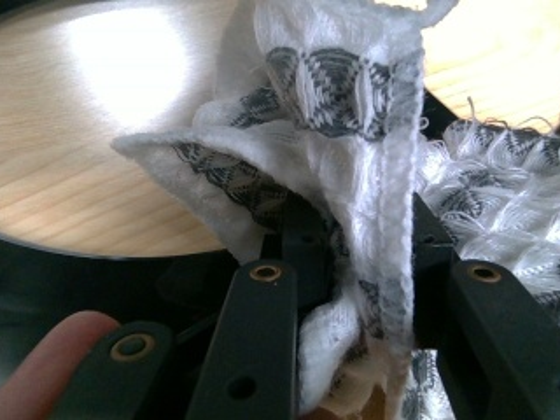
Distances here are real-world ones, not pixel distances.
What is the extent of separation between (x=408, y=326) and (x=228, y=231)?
0.205 ft

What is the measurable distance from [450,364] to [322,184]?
0.045 meters

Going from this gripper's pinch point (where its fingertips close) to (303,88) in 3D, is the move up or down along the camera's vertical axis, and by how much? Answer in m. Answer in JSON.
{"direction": "up", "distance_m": 0.028}

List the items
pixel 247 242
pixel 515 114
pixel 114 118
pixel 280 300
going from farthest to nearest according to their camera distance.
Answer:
pixel 515 114 → pixel 114 118 → pixel 247 242 → pixel 280 300

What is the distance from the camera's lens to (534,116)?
198 mm

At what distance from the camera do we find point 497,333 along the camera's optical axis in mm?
55

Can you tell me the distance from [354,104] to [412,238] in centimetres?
3.0

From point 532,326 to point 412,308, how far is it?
2.2cm

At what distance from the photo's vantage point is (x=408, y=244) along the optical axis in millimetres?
73

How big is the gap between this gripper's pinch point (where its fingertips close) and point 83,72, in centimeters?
14.2

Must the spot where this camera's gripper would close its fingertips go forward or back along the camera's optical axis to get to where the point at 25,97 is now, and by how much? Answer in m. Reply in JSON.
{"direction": "forward", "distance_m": 0.055}

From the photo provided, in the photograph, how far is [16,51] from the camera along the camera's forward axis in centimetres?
18.2

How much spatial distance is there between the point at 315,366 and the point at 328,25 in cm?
7.0

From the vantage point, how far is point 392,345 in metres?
0.077

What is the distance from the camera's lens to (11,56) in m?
0.179

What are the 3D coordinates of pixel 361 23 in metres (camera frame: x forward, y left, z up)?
(0.075, -0.016, 0.037)

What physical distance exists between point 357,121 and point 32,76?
0.160 metres

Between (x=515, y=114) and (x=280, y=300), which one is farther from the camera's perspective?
(x=515, y=114)

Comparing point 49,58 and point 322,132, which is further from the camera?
point 49,58

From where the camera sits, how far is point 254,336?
59 mm

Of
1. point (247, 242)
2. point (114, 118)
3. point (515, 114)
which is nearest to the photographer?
point (247, 242)

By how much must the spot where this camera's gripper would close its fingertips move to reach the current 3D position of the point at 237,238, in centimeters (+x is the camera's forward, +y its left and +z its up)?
(0.8, 3.2, -0.7)

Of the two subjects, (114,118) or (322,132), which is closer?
(322,132)

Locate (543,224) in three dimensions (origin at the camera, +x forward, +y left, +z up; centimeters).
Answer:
(9.0, -6.6, -0.4)

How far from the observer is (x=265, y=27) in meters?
0.087

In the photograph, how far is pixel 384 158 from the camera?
7.6 cm

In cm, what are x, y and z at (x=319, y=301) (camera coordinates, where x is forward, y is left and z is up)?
(8.3, -0.9, -2.0)
